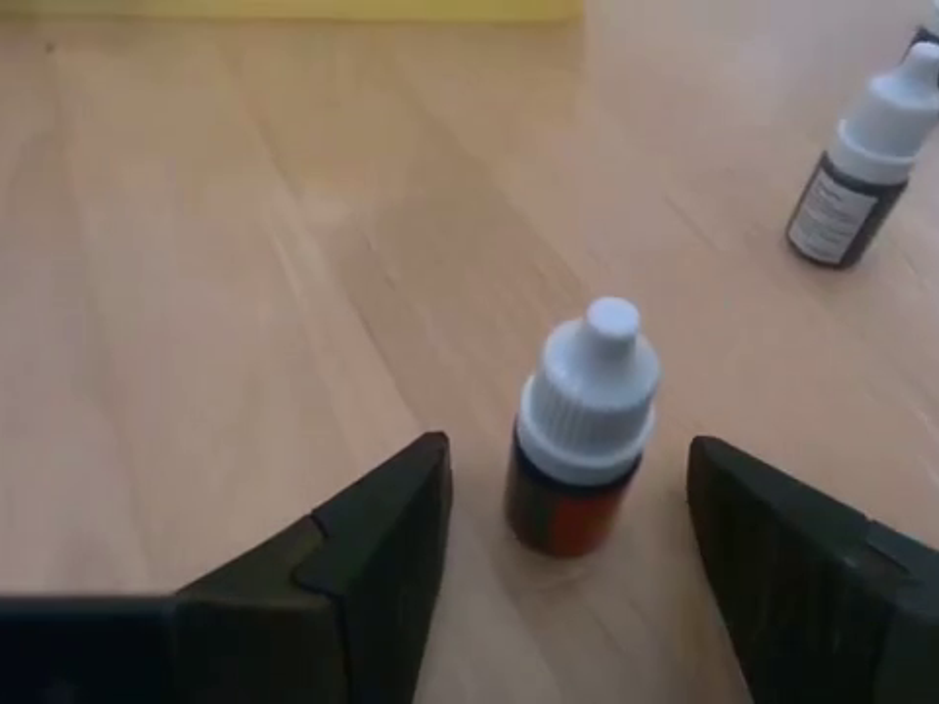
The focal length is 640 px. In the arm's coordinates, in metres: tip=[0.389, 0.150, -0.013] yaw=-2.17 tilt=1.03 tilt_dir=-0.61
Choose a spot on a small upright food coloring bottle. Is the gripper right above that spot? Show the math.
Small upright food coloring bottle: pixel (576, 454)
Where the gripper would land: (579, 460)
Error right in the picture ≈ -0.004 m
Error up in the picture ≈ -0.016 m
Picture right, in the arm's axes = (cos(yaw), sin(yaw)) = (cos(-2.17), sin(-2.17)) = (-0.564, -0.826)
Picture up, in the arm's axes = (-sin(yaw), cos(yaw)) = (0.826, -0.564)
Move = error right × picture right + error up × picture up = -0.004 × (-0.564, -0.826) + (-0.016) × (0.826, -0.564) = (-0.011, 0.012) m
New position = tip + move = (0.389, 0.150) + (-0.011, 0.012) = (0.378, 0.162) m
Length of the move = √((-0.011)² + 0.012²) = 0.016 m
Lined up (within 0.02 m)? 0.016 < 0.02, so yes
